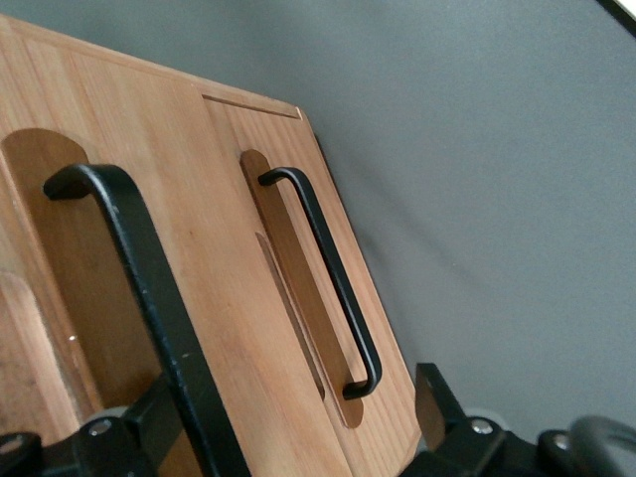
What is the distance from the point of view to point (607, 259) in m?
0.30

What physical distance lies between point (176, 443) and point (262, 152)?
200mm

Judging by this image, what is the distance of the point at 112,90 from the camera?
175 millimetres

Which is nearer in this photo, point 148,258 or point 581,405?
point 148,258

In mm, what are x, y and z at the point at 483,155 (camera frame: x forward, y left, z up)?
(325, -137, 71)

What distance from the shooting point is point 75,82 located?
160 mm

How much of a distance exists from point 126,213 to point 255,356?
0.370 ft

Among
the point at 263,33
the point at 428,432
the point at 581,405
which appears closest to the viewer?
the point at 428,432

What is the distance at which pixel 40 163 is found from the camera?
0.14m

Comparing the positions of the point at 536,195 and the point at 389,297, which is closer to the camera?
the point at 536,195

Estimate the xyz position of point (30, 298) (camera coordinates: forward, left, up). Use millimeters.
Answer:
(119, 92, -19)

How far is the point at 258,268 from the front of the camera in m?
0.23

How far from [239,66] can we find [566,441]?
0.42 meters

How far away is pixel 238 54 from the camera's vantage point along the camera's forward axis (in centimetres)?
40.8

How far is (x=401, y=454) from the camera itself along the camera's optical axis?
1.047 feet

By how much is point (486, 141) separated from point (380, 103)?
10.1cm

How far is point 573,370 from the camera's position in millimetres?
323

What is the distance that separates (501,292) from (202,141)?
10.90 inches

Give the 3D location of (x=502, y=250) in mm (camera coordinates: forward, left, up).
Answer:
(332, -156, -10)

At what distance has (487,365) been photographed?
354 mm

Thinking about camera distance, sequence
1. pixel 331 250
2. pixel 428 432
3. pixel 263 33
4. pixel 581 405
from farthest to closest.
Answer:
1. pixel 263 33
2. pixel 581 405
3. pixel 331 250
4. pixel 428 432

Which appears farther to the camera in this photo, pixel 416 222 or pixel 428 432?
pixel 416 222

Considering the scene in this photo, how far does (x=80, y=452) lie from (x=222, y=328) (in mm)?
93
